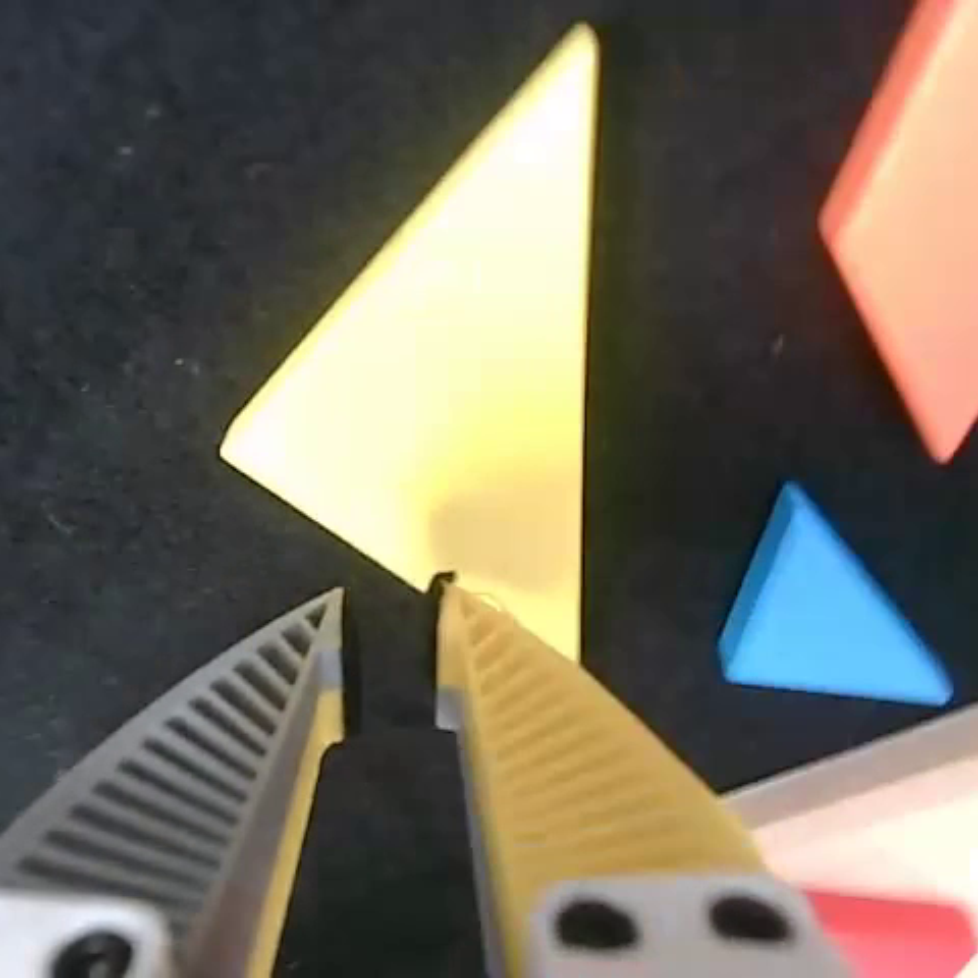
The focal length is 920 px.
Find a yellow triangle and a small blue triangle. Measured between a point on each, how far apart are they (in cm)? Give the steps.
Yellow triangle: pixel (457, 408), depth ~ 12.5 cm
Small blue triangle: pixel (824, 622), depth ~ 14.0 cm
Offset in the image plane ~ 6.4 cm
Depth offset = 14.0 - 12.5 = 1.5 cm
Distance = sqrt(offset in the image plane**2 + depth offset**2) = sqrt(6.4**2 + 1.5**2) = 6.6 cm
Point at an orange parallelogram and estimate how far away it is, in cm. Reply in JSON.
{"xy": [956, 227], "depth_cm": 10.3}
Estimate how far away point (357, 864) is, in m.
0.20
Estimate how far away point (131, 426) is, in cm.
13.1
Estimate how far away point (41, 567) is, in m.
0.15
